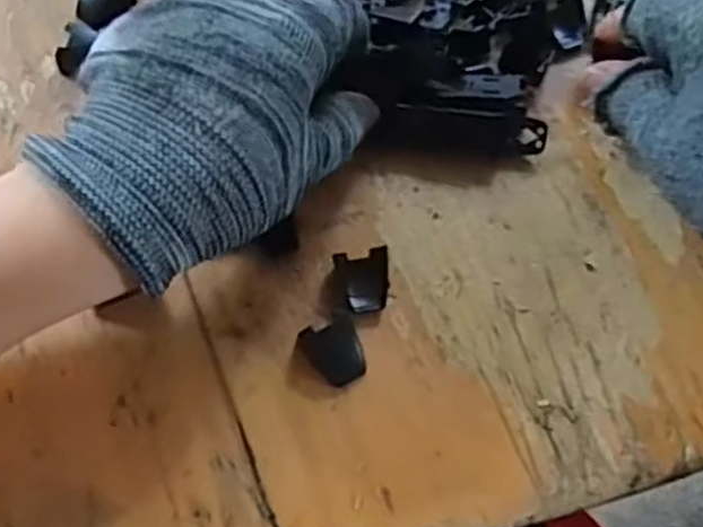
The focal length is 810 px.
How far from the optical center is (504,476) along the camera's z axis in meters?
0.263

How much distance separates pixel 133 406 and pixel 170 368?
17 millimetres

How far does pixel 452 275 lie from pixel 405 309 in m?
0.022

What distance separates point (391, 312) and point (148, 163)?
103mm

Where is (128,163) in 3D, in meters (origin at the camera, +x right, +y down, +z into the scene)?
(-0.062, -0.028, 0.225)

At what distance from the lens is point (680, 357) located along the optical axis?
27.8cm

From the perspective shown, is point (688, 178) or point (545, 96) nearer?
point (688, 178)

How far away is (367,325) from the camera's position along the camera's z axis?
283 mm

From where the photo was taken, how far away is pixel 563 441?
10.61 inches

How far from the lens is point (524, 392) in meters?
0.275

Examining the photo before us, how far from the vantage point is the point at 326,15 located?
0.832ft

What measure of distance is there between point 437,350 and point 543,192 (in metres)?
0.074

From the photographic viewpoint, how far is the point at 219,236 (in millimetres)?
238

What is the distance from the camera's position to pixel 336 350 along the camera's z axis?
0.911 ft

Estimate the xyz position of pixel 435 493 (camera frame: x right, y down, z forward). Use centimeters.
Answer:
(2.7, 7.3, 26.1)

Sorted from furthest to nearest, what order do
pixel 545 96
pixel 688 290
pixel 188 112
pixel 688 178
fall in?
pixel 545 96, pixel 688 290, pixel 688 178, pixel 188 112

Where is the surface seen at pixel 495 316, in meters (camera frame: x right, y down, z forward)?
(0.050, 0.018, 0.286)

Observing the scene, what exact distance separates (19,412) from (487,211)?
17.7 centimetres

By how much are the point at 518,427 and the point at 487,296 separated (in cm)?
4.7

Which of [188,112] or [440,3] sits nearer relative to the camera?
[188,112]

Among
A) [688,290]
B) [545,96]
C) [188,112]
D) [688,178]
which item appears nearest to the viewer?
[188,112]

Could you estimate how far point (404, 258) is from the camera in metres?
0.294

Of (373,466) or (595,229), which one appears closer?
(373,466)
